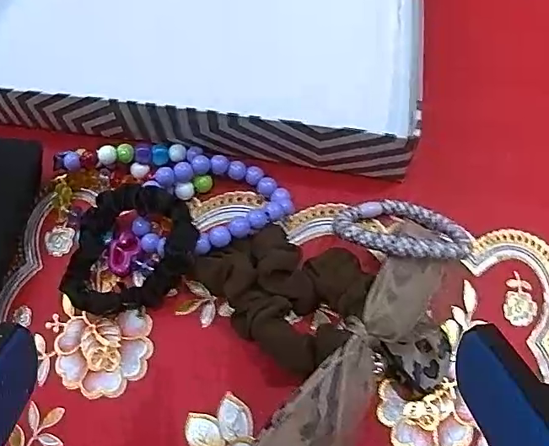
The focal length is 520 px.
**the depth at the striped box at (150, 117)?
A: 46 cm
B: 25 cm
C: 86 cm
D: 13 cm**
B

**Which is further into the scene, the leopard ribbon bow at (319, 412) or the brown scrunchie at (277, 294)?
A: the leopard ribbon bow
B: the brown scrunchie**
B

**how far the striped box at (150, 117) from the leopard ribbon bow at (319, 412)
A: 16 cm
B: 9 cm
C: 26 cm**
A

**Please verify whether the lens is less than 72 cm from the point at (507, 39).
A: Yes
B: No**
A

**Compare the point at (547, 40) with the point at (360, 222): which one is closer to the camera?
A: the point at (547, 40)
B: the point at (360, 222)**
B

